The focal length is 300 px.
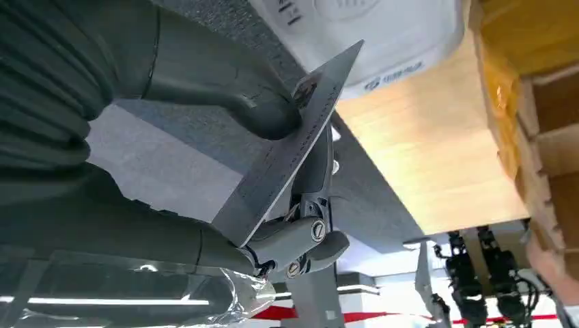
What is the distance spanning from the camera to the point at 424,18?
153mm

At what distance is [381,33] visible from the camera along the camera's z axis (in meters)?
0.17

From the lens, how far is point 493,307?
1.68m

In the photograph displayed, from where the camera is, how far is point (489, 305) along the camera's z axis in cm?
170.1

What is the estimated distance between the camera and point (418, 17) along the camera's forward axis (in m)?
0.15
